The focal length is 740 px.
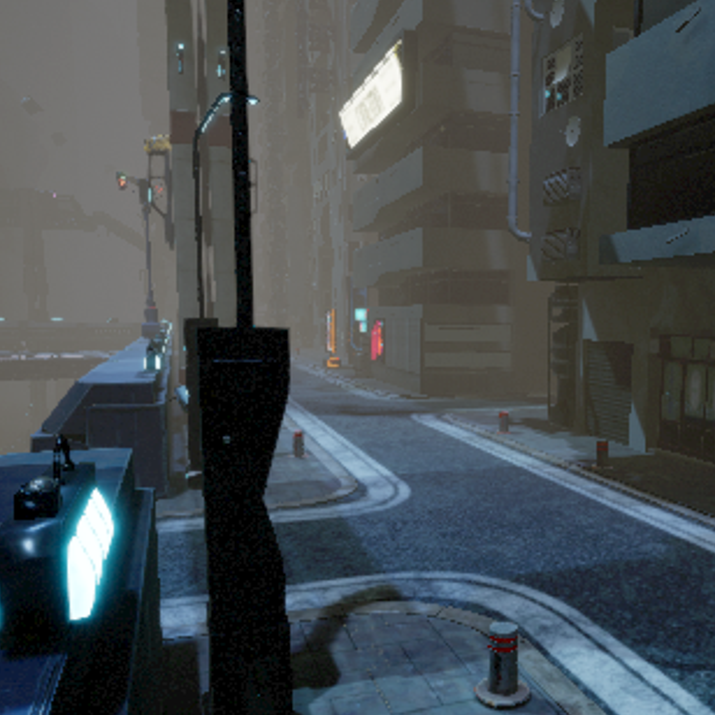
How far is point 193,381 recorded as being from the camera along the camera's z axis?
13.7 metres

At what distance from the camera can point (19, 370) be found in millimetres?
59643

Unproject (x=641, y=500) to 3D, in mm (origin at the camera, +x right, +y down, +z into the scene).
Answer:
(4968, 2501, 12209)

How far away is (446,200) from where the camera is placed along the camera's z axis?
3033 cm

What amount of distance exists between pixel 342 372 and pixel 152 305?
10.5 m

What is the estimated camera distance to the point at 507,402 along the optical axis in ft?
87.7

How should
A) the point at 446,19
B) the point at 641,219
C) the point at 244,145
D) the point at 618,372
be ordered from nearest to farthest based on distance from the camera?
the point at 244,145
the point at 641,219
the point at 618,372
the point at 446,19

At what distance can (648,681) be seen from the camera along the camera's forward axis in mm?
5931

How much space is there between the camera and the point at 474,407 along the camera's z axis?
25.4 meters

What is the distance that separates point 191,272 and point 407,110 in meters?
10.4

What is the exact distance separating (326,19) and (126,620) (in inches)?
2571

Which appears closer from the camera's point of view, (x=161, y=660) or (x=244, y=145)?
(x=244, y=145)

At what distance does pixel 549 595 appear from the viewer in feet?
26.2

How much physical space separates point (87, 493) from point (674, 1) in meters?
11.7

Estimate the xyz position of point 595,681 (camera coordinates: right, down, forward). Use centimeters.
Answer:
(207, 283, 604)

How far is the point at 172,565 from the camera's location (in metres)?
9.59

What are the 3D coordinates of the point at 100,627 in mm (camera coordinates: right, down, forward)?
(-1162, 1267, 3570)

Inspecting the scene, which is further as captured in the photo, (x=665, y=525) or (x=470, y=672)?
(x=665, y=525)

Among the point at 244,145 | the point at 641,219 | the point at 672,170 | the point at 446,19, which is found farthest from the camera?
the point at 446,19

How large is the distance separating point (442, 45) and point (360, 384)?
14506 mm

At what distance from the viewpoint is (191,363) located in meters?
13.6

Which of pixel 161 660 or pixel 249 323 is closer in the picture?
pixel 249 323

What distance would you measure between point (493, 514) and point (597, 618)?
4.24m
